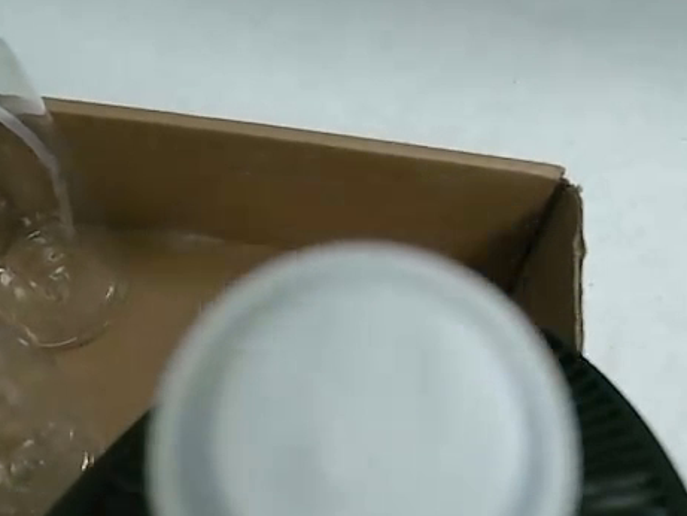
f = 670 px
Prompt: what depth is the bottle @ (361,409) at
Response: about 98mm

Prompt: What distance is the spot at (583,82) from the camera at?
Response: about 239mm

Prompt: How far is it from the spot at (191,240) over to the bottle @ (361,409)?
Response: about 125mm

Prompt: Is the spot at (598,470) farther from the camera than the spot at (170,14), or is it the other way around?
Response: the spot at (170,14)

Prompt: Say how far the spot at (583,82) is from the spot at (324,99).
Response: about 93mm

